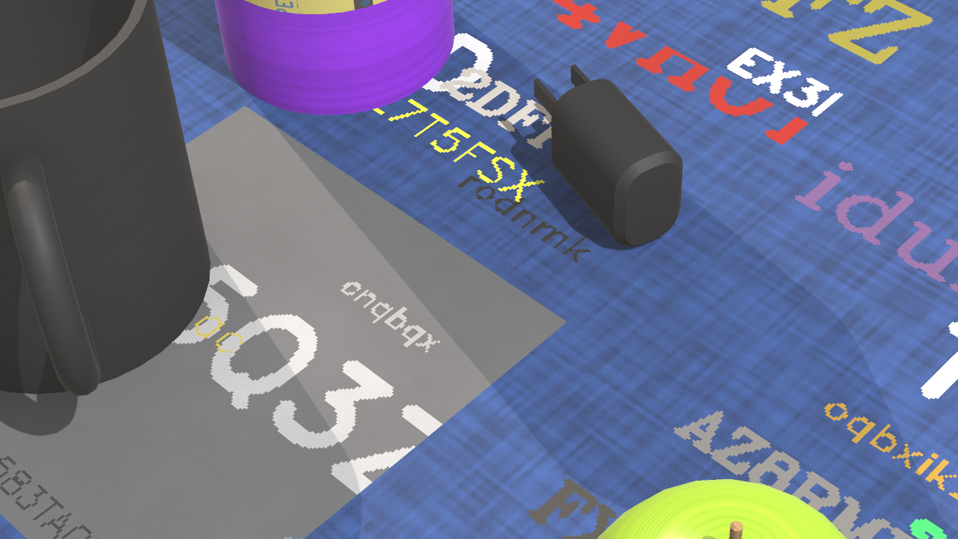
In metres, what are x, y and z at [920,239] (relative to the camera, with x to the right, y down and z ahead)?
(0.127, -0.009, 0.508)

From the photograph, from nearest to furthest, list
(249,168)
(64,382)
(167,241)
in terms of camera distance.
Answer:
(64,382)
(167,241)
(249,168)

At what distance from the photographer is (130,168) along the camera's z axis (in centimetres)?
44.5

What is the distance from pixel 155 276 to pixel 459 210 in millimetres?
97

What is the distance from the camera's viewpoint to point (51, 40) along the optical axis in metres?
0.49

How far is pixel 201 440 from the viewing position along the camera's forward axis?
46.8 cm

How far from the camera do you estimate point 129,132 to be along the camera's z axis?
43.9 centimetres

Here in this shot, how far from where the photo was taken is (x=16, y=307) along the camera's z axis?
456 mm

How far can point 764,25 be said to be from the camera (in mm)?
578

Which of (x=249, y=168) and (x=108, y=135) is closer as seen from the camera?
(x=108, y=135)

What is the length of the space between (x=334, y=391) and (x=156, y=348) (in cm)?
5.2

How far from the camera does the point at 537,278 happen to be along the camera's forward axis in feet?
1.65

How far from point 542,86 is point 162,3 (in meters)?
0.15

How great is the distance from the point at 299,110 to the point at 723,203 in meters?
0.14

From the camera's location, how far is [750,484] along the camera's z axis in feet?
1.26

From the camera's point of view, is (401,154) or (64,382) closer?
(64,382)

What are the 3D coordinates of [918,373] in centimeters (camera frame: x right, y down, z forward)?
(11.8, 2.8, 47.3)
